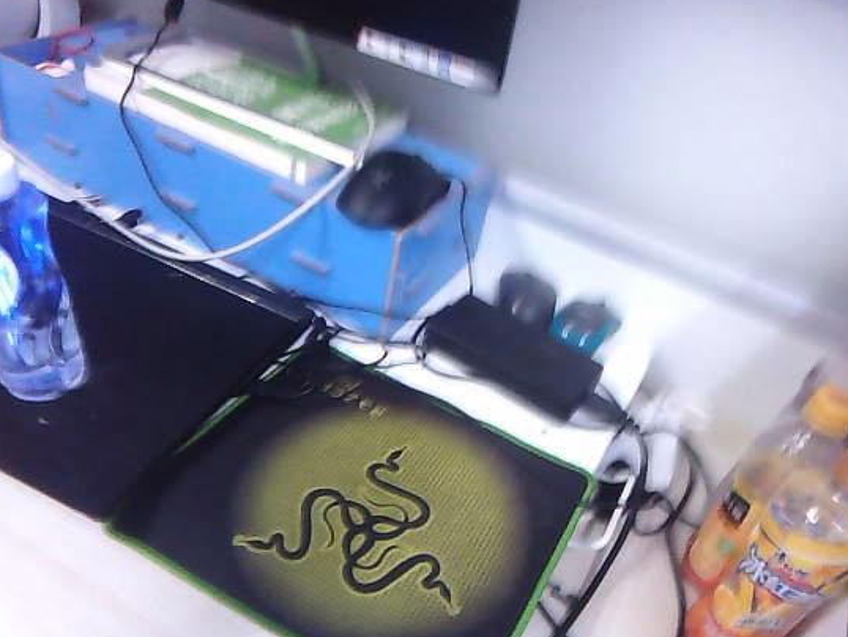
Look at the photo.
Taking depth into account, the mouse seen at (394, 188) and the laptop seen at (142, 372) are 10.1 inches apart.
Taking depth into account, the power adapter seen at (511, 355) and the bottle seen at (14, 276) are 15.2 inches apart.
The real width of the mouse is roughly 2.6 inches.
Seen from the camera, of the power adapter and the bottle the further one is the power adapter.
